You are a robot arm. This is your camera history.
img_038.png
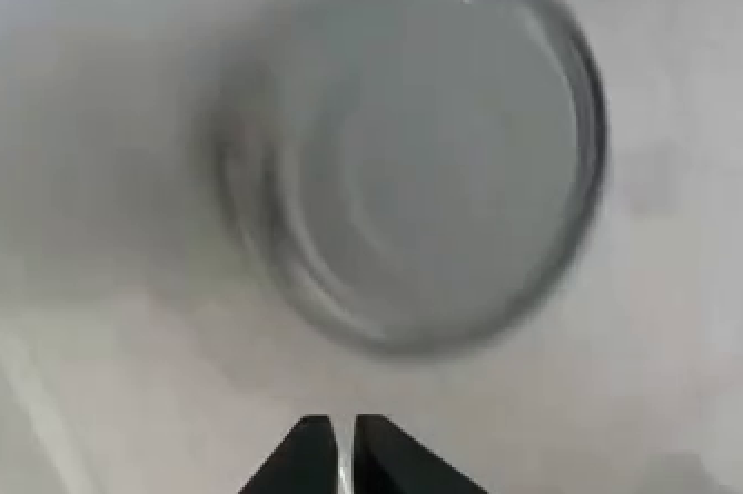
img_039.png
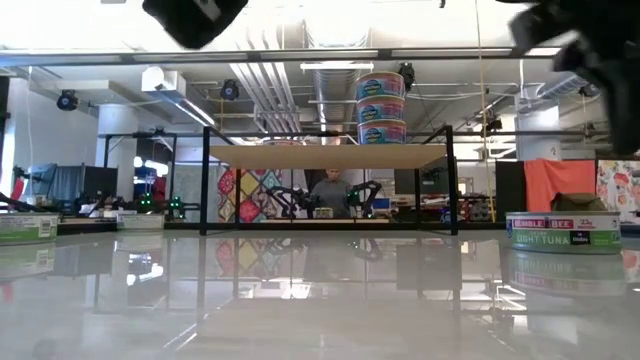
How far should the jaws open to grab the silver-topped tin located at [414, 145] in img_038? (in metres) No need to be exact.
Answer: 0.10 metres
